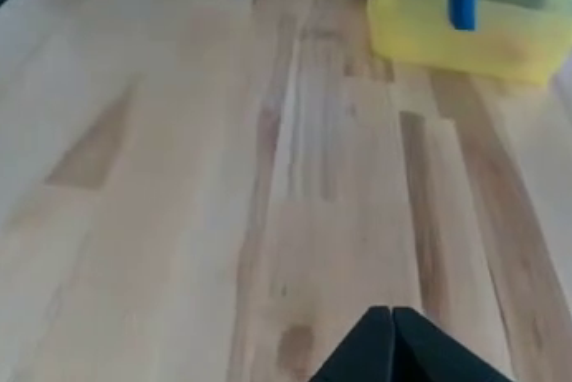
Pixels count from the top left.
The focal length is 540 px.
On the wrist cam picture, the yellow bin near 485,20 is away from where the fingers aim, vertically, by 6.9cm up.
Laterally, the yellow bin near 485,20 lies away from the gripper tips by 10.3cm right.
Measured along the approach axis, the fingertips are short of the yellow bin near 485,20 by 37.8cm.
